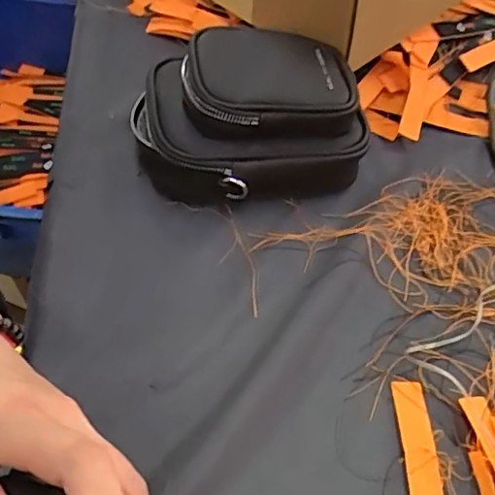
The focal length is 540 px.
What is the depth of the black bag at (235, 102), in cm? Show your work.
Edge pixels: (129, 116), (365, 117)
Actual size ≈ 19.2 cm
Size in the image = sqrt((365 - 129)^2 + (117 - 116)^2) = 236 px
Depth = focal length * actual size / size in the image = 540 * 19.2 / 236 = 43.9 cm
